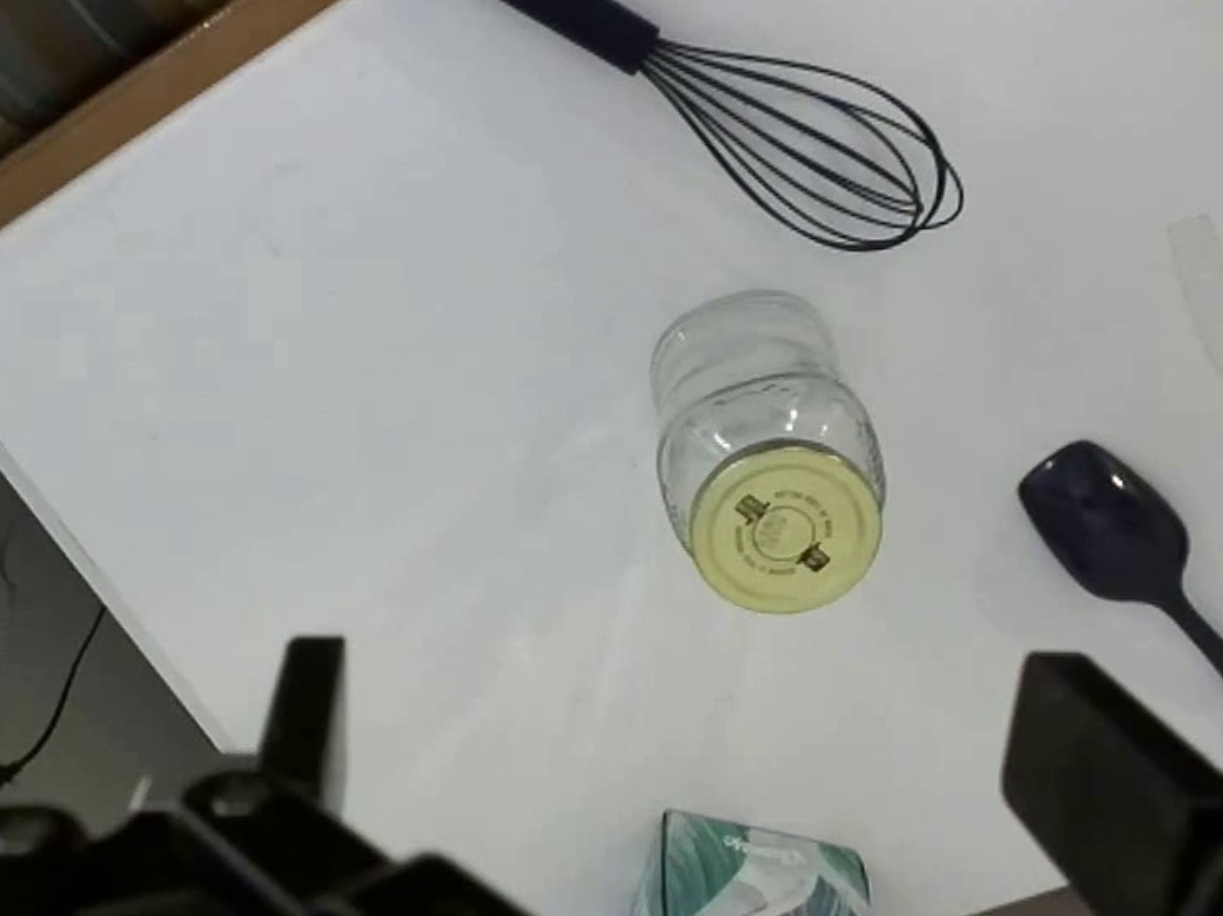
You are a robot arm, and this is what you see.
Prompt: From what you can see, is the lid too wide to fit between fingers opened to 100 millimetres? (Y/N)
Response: N

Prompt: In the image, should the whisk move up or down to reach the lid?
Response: Down

